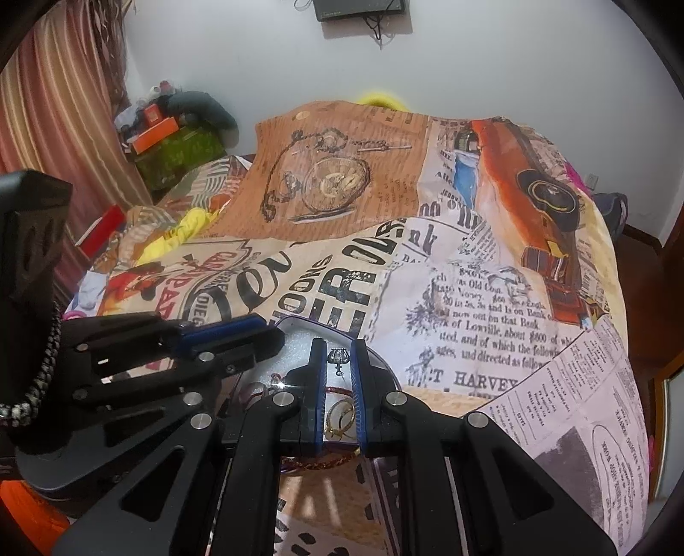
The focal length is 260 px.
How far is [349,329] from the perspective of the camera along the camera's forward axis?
0.196 m

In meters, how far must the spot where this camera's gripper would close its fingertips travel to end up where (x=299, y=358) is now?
0.042

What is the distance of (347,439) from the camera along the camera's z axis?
11.6 centimetres

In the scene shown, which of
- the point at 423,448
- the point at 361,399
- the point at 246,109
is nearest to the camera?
the point at 423,448

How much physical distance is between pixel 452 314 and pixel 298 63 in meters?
1.395

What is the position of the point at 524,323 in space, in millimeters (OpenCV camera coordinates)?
(145, 31, 161)

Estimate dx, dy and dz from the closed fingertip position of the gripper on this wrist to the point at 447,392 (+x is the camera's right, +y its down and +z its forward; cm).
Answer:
(7.3, 3.5, 2.0)

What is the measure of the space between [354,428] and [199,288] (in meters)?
0.211

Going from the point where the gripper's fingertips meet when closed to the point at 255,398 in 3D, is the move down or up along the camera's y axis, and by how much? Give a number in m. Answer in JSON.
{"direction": "down", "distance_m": 0.033}

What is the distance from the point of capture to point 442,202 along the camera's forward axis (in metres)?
0.326

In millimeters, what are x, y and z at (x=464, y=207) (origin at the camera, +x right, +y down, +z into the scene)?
(179, -102, 318)

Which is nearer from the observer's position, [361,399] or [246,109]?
[361,399]

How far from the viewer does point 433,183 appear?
36.6 centimetres

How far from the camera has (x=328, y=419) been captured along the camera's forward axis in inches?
5.17

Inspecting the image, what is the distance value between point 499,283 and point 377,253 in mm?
117

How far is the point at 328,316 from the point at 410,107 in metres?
1.239

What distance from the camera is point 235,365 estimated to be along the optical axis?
11.1 centimetres

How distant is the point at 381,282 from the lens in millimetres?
205

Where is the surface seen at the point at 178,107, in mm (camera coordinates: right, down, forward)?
(-848, -956, 1015)

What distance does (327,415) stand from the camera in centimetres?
13.3

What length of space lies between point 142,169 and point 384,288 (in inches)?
68.95

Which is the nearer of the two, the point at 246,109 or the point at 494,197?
the point at 494,197

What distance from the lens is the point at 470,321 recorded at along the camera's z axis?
0.174 meters

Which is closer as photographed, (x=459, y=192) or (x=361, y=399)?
(x=361, y=399)

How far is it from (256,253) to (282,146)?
10.00 inches

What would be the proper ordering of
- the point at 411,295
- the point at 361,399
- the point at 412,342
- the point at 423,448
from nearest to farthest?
the point at 423,448, the point at 361,399, the point at 412,342, the point at 411,295

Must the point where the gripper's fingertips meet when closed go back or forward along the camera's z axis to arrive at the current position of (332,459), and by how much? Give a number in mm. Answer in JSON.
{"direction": "back", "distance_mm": 21}
